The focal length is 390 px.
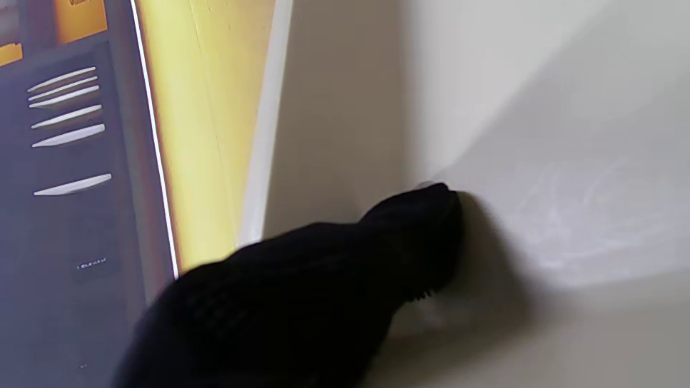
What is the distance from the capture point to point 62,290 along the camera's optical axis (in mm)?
404

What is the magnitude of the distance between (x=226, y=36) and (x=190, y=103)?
8.0cm

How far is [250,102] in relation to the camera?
1.331 feet

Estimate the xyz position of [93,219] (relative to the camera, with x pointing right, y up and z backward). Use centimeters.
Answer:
(-26.5, -2.8, -42.2)

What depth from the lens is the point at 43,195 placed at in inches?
17.22

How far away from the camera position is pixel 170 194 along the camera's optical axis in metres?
0.415

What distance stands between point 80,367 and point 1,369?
0.083 meters

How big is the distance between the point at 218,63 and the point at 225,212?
0.511ft

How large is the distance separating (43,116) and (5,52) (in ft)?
0.347

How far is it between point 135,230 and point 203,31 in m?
0.221

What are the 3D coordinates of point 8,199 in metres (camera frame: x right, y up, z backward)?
(-0.369, -0.007, -0.441)

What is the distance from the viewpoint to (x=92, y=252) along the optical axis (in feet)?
1.351

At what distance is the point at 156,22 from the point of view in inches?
17.70

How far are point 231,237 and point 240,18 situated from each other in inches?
8.91

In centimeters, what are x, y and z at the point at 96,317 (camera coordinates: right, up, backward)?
(-24.7, -12.3, -39.0)

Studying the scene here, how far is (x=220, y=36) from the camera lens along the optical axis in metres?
0.423

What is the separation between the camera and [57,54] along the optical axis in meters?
0.479

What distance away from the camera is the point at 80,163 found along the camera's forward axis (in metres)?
0.440
